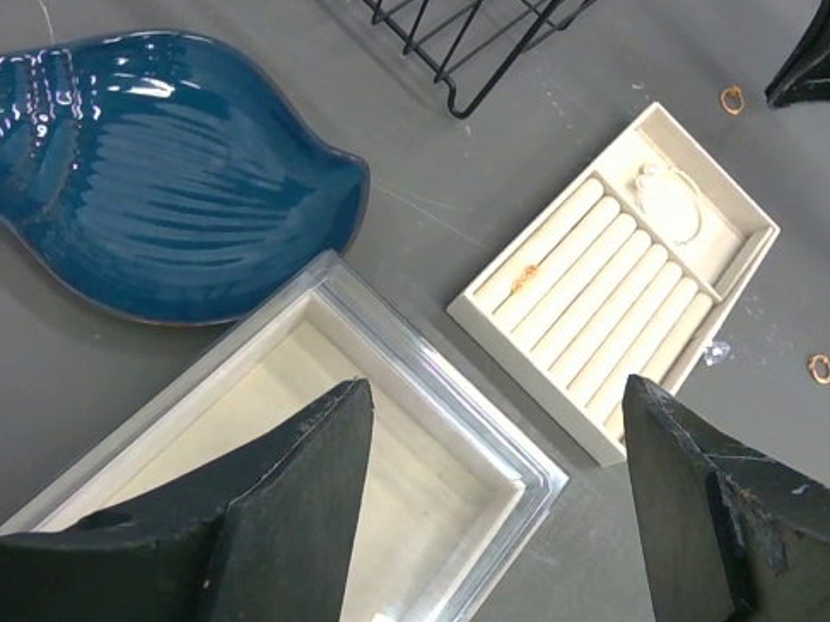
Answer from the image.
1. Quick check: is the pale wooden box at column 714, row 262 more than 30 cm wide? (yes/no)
no
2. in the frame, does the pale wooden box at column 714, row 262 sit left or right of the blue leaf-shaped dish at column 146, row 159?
right
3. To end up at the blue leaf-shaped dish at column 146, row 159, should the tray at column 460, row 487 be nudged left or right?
left
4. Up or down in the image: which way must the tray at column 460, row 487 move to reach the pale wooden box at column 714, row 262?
up
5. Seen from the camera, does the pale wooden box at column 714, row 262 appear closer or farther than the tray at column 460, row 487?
farther
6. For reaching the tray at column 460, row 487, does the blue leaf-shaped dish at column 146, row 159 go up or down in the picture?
down
